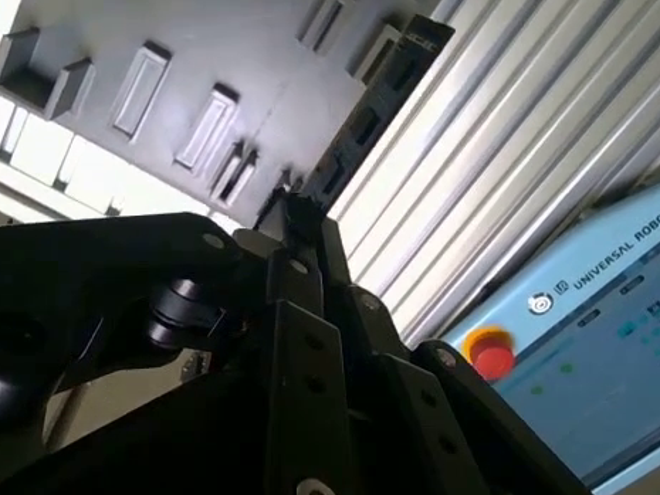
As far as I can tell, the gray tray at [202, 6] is 32.3 centimetres from the camera.
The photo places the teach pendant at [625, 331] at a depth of 42.1 centimetres.
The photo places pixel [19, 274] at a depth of 7.6 centimetres.
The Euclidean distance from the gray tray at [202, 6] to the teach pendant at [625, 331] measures 36.4 centimetres.
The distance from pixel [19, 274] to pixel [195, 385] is 3.0 centimetres.
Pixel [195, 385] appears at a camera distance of 8.3 centimetres.
